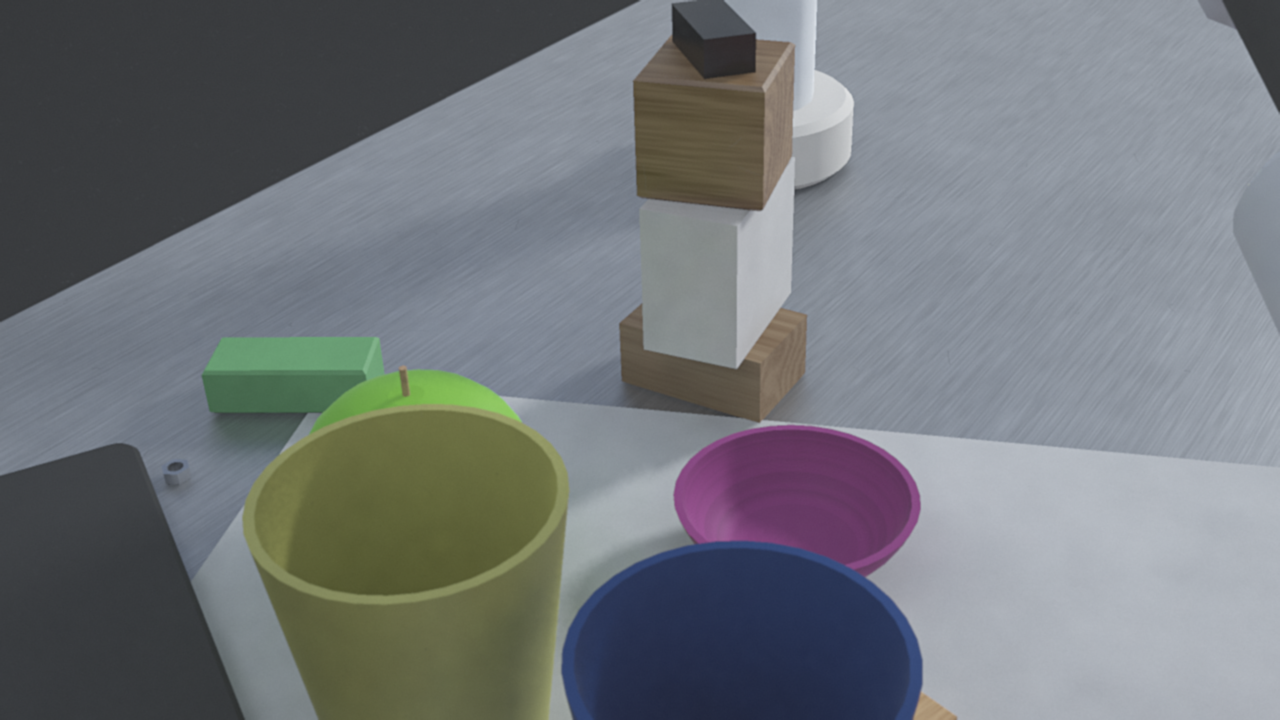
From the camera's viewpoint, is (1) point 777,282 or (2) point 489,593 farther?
(1) point 777,282

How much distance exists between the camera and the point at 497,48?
3102 millimetres

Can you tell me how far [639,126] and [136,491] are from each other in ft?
0.739

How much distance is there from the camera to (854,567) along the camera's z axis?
465 millimetres

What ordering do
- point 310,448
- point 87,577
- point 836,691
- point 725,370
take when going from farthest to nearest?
1. point 725,370
2. point 87,577
3. point 310,448
4. point 836,691

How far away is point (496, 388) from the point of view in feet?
1.987

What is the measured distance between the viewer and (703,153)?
529 mm

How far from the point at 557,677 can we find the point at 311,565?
0.094 metres

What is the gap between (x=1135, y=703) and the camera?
1.465 feet

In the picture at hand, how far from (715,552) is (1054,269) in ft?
1.173

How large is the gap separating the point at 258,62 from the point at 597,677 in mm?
2910

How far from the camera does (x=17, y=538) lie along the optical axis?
20.12 inches

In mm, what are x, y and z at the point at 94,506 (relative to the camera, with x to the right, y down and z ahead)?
(-195, 52, 525)

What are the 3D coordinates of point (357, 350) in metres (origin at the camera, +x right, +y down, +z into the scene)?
(-0.114, -0.004, 0.594)

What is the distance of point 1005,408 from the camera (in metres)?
0.583

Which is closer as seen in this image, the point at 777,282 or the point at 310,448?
the point at 310,448

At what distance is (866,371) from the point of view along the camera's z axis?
0.608 meters
